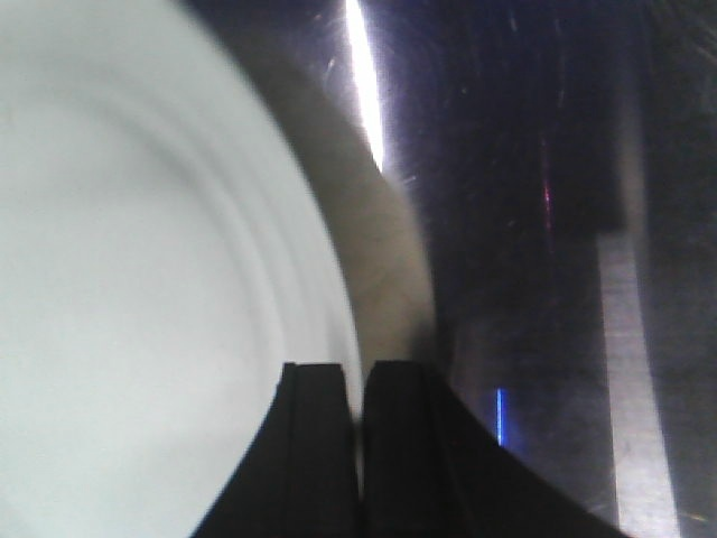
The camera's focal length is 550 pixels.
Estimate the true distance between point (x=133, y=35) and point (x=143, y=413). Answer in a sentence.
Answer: Point (x=133, y=35) and point (x=143, y=413) are 10 centimeters apart.
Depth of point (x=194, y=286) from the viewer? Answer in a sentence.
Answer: The camera depth at point (x=194, y=286) is 15 centimeters.
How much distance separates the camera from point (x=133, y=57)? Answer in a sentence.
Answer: Point (x=133, y=57) sits 13 centimeters from the camera.
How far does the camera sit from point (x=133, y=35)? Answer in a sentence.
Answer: The range from the camera to point (x=133, y=35) is 13 centimeters.
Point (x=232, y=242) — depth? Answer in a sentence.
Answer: Point (x=232, y=242) sits 14 centimeters from the camera.
